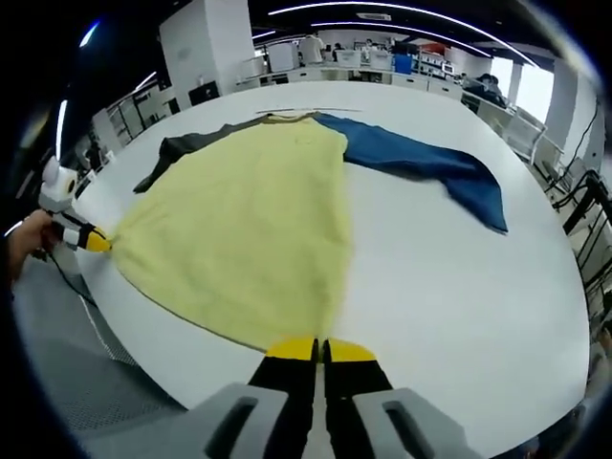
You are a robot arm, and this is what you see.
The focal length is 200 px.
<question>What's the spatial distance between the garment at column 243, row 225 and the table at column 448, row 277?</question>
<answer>19.1 cm</answer>
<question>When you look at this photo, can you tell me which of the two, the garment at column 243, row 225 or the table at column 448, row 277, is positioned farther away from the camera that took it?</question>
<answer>The garment</answer>
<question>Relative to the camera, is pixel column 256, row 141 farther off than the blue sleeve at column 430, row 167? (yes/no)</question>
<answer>Yes</answer>
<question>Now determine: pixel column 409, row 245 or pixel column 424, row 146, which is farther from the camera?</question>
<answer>Pixel column 424, row 146</answer>
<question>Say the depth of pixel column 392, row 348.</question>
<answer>11.1 cm</answer>
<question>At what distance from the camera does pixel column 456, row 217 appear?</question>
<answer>17.3 cm</answer>
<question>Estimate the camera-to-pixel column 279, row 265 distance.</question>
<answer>15.6 cm</answer>
